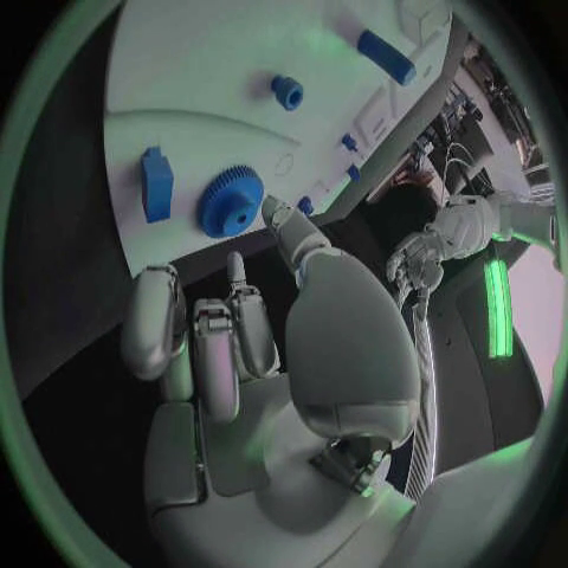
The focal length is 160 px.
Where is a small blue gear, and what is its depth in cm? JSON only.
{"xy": [230, 204], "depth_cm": 10.9}
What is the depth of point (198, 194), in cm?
10.0
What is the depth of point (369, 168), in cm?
33.1
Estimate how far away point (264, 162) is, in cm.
12.2
